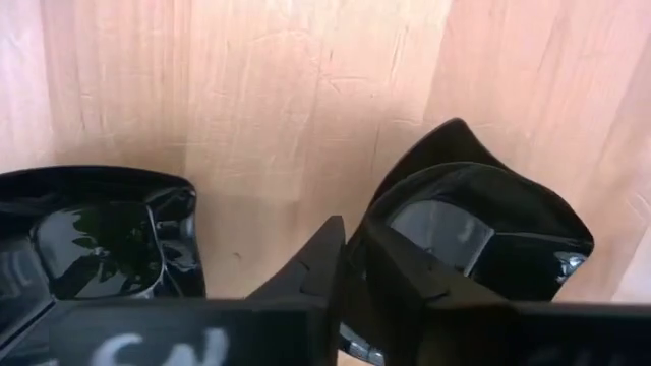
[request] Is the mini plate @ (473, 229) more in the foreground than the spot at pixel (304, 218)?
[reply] yes
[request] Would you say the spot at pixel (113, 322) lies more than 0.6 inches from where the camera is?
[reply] yes
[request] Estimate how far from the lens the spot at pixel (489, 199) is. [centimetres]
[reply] 12.7 centimetres
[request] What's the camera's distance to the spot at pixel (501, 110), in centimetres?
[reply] 14.4 centimetres
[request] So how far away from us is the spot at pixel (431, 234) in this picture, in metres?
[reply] 0.125 metres
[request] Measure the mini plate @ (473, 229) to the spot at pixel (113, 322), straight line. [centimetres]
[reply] 12.1 centimetres
